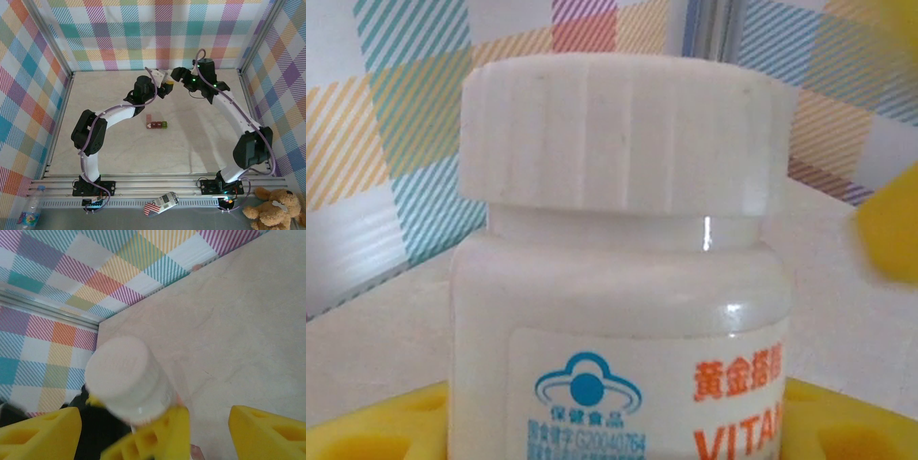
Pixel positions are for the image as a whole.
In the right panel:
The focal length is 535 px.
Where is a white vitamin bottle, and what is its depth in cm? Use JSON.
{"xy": [622, 335], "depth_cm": 4.9}
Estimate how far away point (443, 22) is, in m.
0.40
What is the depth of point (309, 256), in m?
0.39
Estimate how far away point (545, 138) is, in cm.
5.1
